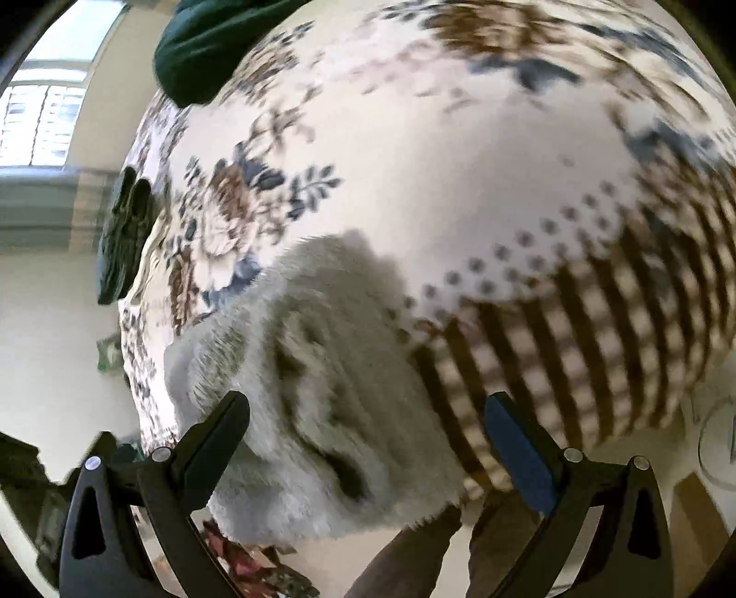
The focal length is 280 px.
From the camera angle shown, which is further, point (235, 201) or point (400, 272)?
point (235, 201)

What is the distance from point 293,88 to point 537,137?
31.7 cm

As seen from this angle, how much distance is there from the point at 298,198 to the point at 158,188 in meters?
0.60

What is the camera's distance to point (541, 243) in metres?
0.16

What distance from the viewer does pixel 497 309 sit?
0.18m

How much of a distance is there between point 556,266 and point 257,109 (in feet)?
1.44

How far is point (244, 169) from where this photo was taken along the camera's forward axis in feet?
1.10

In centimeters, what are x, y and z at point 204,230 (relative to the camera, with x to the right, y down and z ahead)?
(-26.1, -13.0, 39.2)

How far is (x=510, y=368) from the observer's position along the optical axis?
0.17 metres

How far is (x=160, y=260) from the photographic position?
0.51 meters

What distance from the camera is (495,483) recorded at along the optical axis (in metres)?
0.18

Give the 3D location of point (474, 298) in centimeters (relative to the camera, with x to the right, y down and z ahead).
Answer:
(7.6, -0.8, 18.7)

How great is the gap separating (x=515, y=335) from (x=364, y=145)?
0.685 ft

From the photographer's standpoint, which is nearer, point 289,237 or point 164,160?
point 289,237

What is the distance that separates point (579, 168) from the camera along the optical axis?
5.36 inches

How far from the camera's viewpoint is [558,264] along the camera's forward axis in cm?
15.3

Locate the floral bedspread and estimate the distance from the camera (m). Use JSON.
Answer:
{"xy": [460, 161], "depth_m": 0.186}

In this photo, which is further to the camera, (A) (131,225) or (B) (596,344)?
(A) (131,225)
